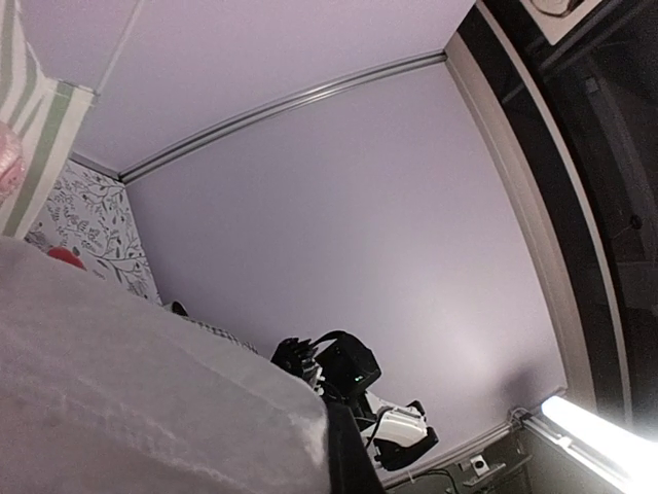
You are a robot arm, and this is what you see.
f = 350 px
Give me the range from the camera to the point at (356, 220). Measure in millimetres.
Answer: 835 millimetres
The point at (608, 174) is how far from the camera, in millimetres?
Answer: 1790 millimetres
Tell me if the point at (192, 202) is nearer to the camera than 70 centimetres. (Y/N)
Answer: N
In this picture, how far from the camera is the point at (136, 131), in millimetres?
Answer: 664 millimetres
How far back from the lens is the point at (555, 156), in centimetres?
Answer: 209.5 centimetres
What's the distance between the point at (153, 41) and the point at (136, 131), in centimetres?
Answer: 27.8 centimetres
